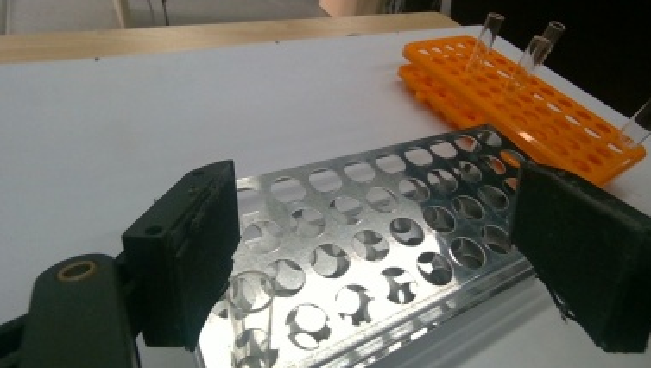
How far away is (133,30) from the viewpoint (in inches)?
18.45

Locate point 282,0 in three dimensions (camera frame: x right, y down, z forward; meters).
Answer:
(-0.262, -1.120, 2.275)

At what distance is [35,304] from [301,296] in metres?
0.113

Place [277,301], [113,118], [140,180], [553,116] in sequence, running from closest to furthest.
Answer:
[277,301]
[140,180]
[113,118]
[553,116]

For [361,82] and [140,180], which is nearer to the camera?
[140,180]

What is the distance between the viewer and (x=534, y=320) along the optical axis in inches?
10.05

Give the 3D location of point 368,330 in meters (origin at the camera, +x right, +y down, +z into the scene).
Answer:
(0.018, 0.061, 0.156)

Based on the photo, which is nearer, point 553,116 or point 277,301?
point 277,301

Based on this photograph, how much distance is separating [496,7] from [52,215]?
1.418 meters

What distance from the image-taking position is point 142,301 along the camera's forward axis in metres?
0.068

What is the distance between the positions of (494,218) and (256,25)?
1.488 feet

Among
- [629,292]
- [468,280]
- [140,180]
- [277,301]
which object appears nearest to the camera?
[629,292]

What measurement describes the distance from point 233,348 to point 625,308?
4.84 inches

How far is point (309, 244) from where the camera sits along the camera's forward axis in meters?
0.179

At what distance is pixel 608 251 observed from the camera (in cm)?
6.9

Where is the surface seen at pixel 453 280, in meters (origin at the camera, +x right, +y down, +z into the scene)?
(0.062, 0.047, 0.180)

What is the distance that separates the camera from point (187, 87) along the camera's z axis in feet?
1.228

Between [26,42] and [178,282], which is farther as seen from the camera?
[26,42]

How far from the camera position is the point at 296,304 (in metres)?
0.158

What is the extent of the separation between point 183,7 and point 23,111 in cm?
194.3

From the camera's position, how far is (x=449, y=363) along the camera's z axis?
0.225 m

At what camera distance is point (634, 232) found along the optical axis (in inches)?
2.54

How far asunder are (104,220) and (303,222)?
152mm
